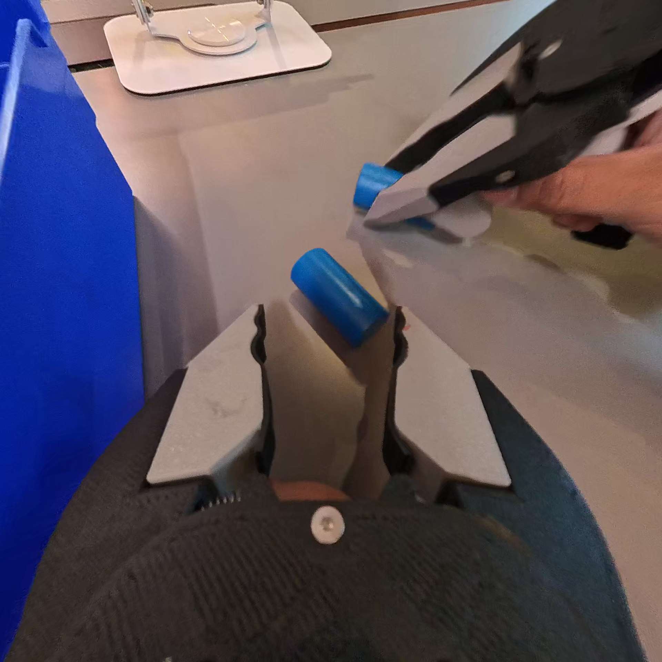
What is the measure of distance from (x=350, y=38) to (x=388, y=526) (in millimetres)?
496

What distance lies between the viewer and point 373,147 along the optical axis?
260 mm

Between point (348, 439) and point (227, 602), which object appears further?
point (348, 439)

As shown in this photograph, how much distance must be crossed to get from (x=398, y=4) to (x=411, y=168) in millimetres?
408

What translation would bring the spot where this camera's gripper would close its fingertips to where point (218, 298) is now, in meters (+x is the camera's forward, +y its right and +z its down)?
(0.032, -0.074, -0.007)

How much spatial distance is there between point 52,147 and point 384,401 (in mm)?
193

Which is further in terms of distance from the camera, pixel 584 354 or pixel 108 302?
pixel 584 354

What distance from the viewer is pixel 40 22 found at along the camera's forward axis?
13.4cm

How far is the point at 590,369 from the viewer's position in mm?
178

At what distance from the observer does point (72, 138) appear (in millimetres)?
134

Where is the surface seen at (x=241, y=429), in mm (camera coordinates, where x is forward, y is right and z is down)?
(71, -23, 25)

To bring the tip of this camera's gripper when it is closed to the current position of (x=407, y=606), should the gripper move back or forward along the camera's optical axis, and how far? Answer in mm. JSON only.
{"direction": "back", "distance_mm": 112}

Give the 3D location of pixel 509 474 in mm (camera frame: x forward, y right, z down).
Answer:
(62, 40, 32)

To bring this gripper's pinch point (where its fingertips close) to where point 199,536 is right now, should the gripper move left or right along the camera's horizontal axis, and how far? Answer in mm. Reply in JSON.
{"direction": "left", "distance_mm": 22}

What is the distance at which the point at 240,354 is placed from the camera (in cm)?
9.7

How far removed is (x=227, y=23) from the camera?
1.038 ft

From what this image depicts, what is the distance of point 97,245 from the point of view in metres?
0.135

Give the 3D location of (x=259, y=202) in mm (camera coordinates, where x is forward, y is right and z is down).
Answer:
(223, -57, -103)

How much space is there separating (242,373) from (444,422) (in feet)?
0.200

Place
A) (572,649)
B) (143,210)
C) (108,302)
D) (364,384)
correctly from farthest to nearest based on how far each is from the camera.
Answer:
(143,210), (364,384), (108,302), (572,649)

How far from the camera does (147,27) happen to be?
31.6 centimetres

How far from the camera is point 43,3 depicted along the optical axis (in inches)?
13.18

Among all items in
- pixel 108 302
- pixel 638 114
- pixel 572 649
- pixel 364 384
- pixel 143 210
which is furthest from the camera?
pixel 143 210

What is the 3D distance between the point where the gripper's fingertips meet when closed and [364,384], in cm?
5.3

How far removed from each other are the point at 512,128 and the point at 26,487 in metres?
0.200

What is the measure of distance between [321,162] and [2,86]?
0.637 feet

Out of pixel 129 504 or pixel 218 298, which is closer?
pixel 129 504
